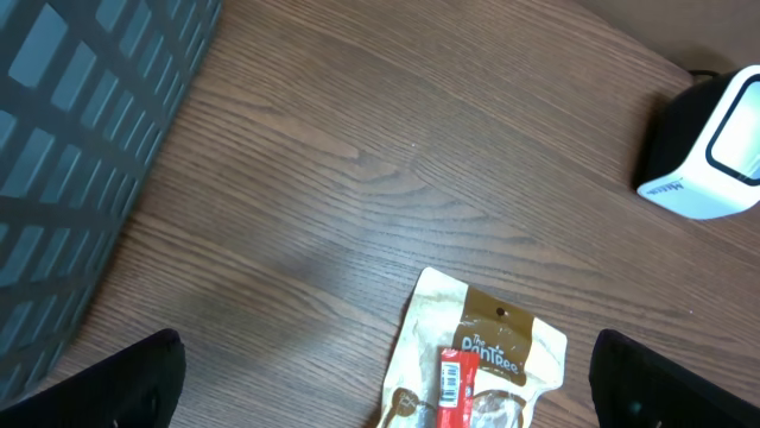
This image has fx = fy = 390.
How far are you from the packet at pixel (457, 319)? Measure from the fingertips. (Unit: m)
0.244 m
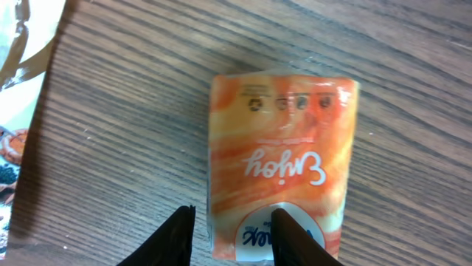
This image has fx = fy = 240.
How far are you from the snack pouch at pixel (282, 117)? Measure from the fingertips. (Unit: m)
0.045 m
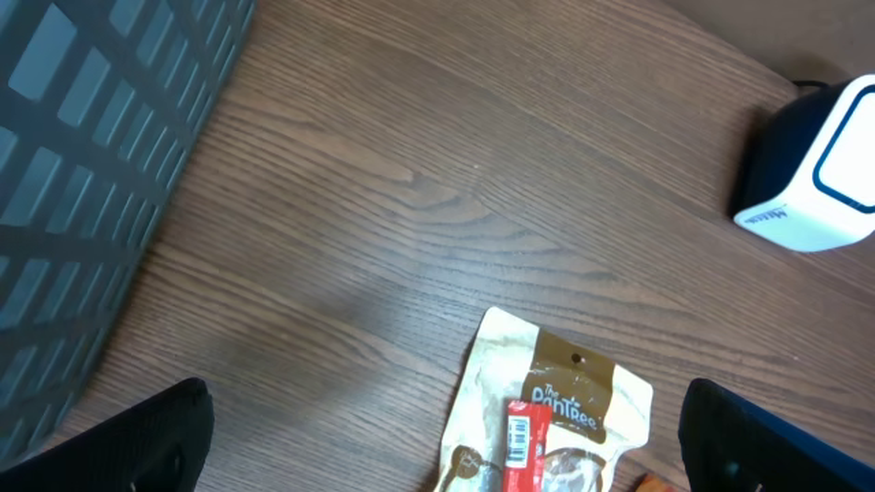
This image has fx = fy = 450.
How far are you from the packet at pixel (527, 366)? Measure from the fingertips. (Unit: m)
0.244 m
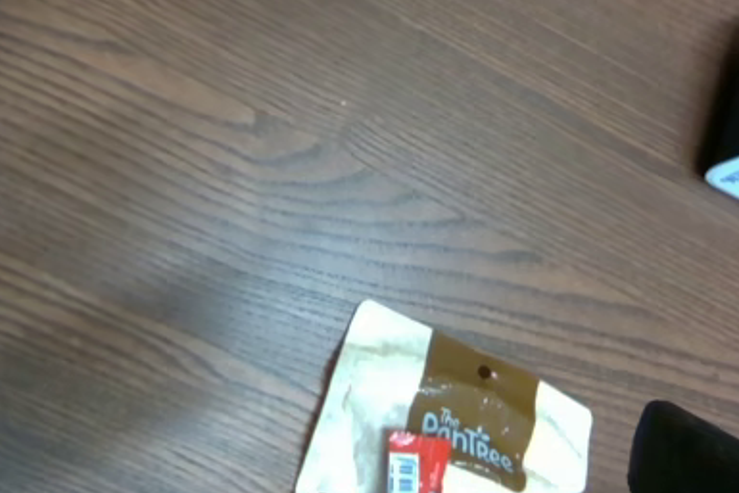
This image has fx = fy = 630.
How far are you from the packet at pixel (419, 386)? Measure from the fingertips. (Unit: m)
0.245 m
